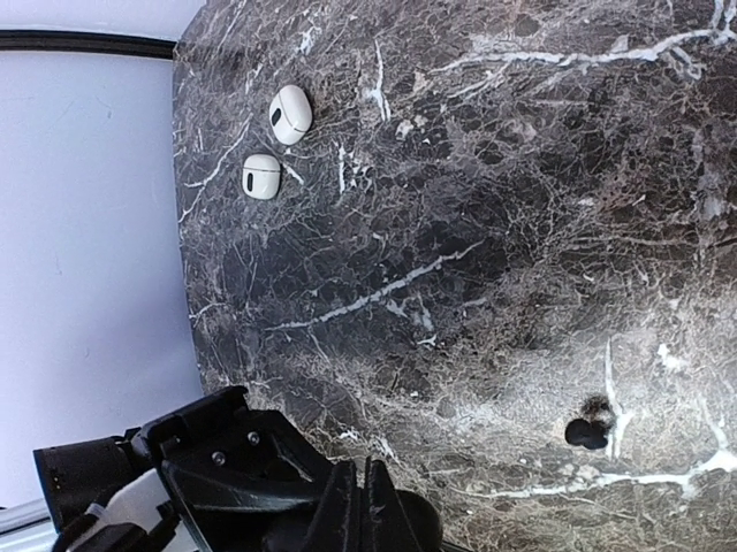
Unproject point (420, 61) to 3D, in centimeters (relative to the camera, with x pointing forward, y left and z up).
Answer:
(24.5, -4.4, 15.1)

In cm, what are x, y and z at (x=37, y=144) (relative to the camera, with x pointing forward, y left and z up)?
(49.2, 54.5, 22.6)

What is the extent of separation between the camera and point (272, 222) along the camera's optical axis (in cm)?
39.8

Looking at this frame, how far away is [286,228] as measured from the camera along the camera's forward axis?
38.2cm

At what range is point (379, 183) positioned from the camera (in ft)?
0.94

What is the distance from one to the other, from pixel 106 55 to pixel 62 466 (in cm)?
73.8

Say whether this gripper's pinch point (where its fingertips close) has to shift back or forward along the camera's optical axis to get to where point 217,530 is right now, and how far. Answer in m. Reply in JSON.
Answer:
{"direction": "forward", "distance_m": 0.059}

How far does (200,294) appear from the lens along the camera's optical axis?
57.0cm

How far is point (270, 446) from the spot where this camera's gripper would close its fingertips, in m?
0.10

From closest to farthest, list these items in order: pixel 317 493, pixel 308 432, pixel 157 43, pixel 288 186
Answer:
pixel 317 493 → pixel 288 186 → pixel 308 432 → pixel 157 43

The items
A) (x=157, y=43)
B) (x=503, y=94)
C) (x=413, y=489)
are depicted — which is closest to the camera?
(x=503, y=94)

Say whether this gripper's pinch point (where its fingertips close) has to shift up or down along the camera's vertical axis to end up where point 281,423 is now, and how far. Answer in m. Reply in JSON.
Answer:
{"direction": "down", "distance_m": 0.020}

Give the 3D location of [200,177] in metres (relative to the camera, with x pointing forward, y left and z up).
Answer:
(0.529, 0.227, 0.144)

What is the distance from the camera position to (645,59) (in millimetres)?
144

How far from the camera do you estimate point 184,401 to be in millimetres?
645

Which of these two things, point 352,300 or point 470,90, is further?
point 352,300

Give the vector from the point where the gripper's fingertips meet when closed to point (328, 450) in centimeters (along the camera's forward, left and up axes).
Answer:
(28.2, 3.0, -12.4)

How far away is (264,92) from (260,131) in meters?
0.04

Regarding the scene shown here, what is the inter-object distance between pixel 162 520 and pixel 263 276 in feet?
0.98

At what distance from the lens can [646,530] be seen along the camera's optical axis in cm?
15.9

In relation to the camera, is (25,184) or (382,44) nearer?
(382,44)

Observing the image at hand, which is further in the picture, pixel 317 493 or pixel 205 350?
pixel 205 350

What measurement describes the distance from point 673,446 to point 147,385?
0.71 meters

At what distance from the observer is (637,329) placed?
0.554 feet

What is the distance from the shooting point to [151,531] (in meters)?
0.14

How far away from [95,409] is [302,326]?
17.71 inches

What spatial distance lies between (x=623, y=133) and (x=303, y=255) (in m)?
0.28
